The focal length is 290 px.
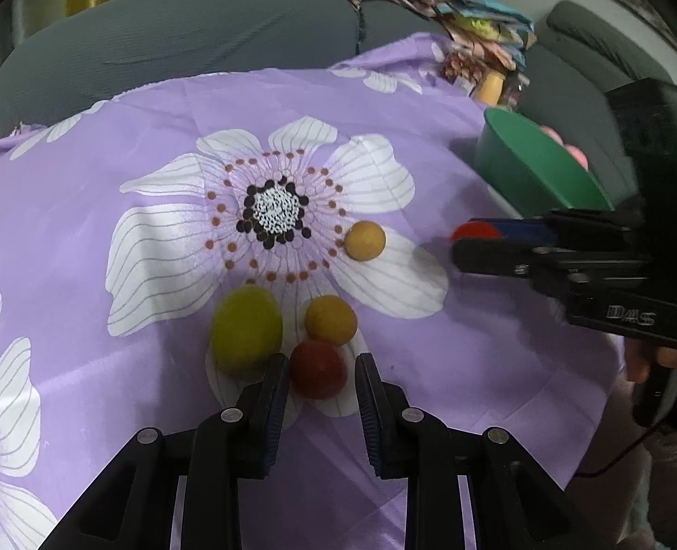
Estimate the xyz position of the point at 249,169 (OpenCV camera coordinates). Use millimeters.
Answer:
(-59, -72, 178)

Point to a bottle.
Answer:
[488, 85]

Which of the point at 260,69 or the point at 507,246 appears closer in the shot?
the point at 507,246

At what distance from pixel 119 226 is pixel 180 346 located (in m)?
0.088

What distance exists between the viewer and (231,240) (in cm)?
16.1

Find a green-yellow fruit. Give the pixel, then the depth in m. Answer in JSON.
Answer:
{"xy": [246, 327], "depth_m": 0.115}

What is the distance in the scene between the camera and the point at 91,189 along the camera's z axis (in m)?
0.167

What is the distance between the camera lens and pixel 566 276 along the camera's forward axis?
86 millimetres

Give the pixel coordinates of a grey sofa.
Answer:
(177, 29)

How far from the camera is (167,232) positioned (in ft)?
0.480

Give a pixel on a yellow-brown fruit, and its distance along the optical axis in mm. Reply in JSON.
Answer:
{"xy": [330, 318], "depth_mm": 139}

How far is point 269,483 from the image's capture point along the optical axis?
3.77 inches

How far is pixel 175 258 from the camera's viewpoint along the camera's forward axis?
5.60 inches

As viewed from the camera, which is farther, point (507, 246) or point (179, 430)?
point (507, 246)

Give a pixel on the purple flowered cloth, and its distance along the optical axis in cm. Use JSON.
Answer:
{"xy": [92, 164], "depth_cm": 18.3}

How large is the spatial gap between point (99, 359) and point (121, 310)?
27 mm

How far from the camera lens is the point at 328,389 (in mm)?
120

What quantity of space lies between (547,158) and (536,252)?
0.324 metres

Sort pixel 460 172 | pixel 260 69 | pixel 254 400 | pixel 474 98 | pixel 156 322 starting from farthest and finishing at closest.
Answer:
pixel 474 98 → pixel 260 69 → pixel 460 172 → pixel 156 322 → pixel 254 400

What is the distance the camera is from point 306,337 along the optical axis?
0.150 metres

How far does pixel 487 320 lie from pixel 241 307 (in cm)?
15.8

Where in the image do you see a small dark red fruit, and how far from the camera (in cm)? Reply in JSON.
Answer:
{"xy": [318, 367], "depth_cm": 11.8}

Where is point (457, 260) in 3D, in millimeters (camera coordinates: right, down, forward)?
(61, -8, 139)
